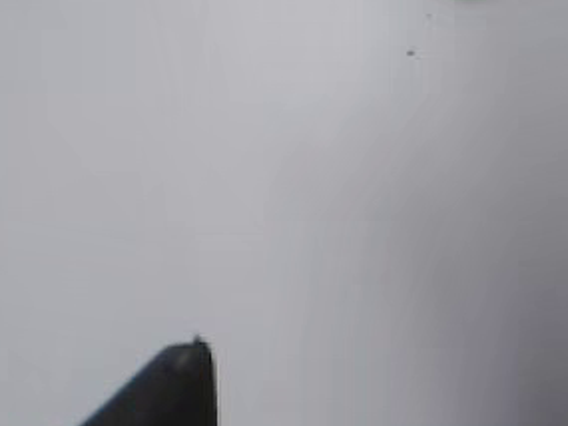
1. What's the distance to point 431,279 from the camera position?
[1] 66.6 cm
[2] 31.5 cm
2
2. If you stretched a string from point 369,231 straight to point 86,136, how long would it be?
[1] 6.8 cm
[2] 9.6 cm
2
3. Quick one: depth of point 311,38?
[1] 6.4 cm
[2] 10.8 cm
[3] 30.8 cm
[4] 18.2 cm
3
